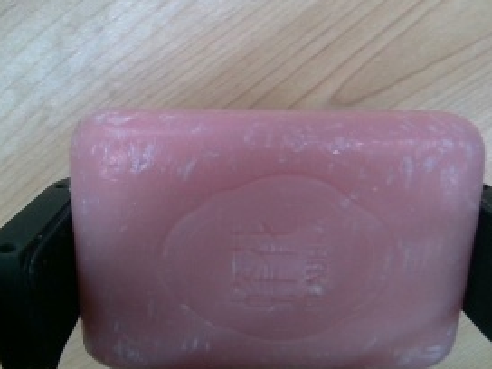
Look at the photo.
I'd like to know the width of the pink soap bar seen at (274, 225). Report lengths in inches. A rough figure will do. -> 2 inches
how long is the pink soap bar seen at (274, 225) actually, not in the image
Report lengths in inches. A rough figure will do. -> 3 inches
